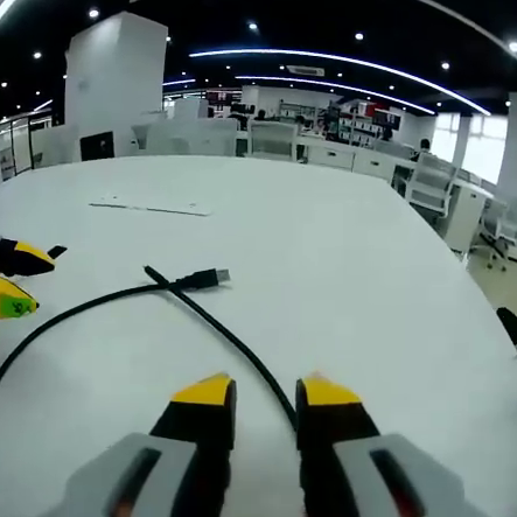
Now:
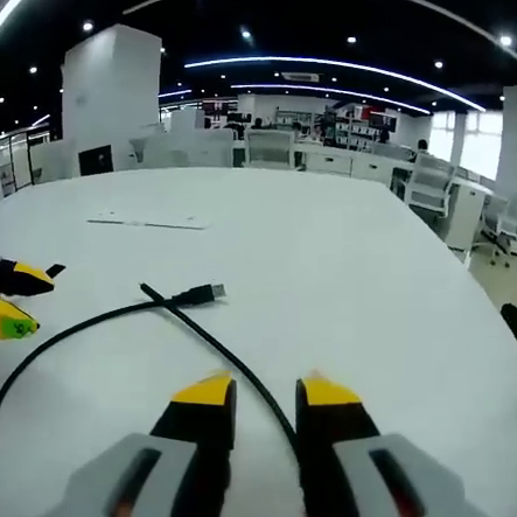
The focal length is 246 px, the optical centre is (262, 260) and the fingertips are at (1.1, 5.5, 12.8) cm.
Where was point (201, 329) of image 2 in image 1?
[205, 313]
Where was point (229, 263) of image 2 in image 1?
[231, 250]
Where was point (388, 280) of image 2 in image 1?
[389, 275]
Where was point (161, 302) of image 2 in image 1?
[165, 285]
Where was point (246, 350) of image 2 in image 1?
[251, 336]
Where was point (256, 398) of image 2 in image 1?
[260, 383]
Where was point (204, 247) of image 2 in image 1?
[207, 234]
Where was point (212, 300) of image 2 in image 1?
[216, 285]
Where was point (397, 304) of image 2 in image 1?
[397, 298]
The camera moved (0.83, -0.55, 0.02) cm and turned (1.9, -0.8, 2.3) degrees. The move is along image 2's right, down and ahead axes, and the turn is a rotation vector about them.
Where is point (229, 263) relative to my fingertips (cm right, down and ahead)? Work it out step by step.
In image 1: (231, 250)
Lens distortion: small
With the camera's turn undone = (231, 250) rotated by (-1.9, 0.8, -2.3) degrees = (234, 259)
Disparity in x = 234 - 229 = 5 px, too small to triangulate
Depth ~ 29.7 cm
Right of the camera = (x - centre x) * depth / focal length = (229 - 262) * 29.7 / 246 = -4.0 cm
Down from the camera = (y - centre y) * depth / focal length = (263 - 260) * 29.7 / 246 = 0.4 cm
From the fingertips = (right, down, depth) - fingertips = (-4.0, 0.4, 29.7) - (1.1, 5.5, 12.8) = (-5.1, -5.1, 16.9) cm
Between the fingers? no
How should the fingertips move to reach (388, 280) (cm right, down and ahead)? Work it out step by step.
In image 1: (389, 275)
Lens distortion: too large to triangulate
Depth ~ 27.4 cm
Right of the camera ~ 15.4 cm
Down from the camera ~ 2.5 cm
From the fingertips = (right, down, depth) - fingertips = (15.4, 2.5, 27.4) - (1.1, 5.5, 12.8) = (14.3, -3.0, 14.6) cm
Between the fingers? no
